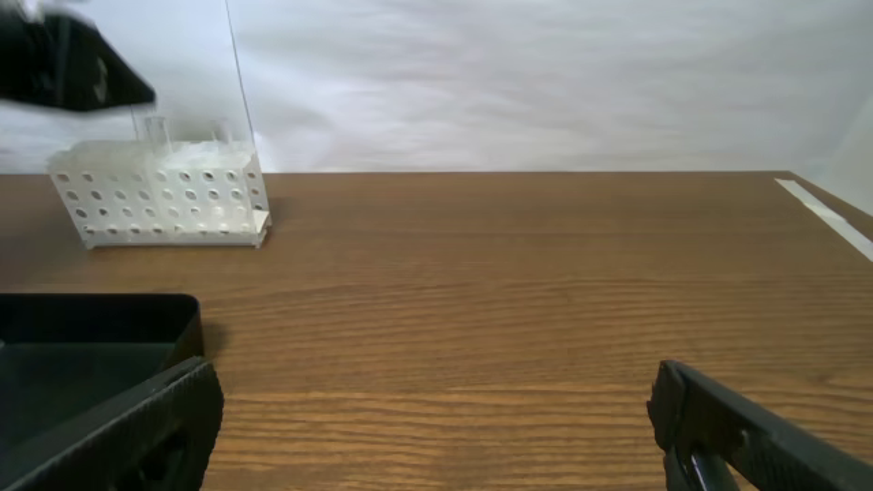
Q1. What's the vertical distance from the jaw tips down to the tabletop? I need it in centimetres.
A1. 17.5 centimeters

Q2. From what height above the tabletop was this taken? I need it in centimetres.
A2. 25.3 centimeters

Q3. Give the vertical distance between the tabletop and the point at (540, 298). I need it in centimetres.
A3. 0.0 centimeters

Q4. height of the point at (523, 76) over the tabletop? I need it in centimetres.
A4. 13.0 centimeters

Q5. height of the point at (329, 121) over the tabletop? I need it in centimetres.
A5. 7.2 centimeters

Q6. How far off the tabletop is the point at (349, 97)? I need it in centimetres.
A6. 10.3 centimeters

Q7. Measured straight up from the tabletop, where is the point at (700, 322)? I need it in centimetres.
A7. 0.0 centimeters

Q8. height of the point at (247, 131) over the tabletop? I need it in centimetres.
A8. 5.8 centimeters

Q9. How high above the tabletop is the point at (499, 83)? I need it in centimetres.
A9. 12.1 centimeters

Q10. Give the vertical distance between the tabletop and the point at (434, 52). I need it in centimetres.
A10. 15.7 centimeters

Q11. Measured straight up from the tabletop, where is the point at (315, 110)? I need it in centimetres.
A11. 8.5 centimeters

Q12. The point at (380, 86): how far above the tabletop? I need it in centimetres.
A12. 11.6 centimeters

